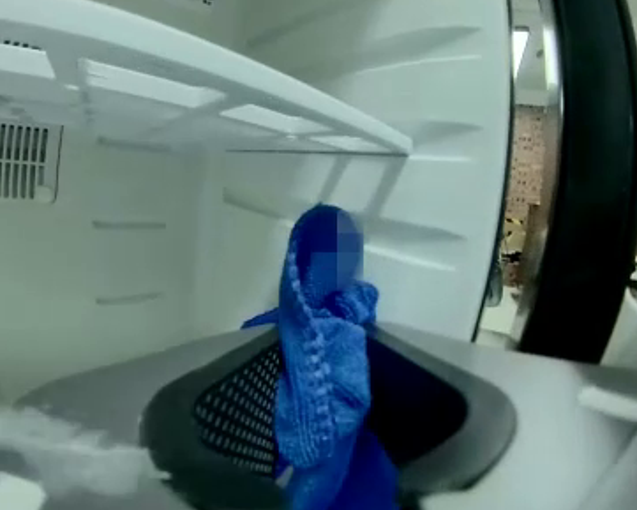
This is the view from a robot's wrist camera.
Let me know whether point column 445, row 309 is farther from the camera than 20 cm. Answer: no
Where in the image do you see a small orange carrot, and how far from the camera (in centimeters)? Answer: I'd need a view that shows the small orange carrot, and this one doesn't.
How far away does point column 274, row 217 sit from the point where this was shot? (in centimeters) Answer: 15.4 cm
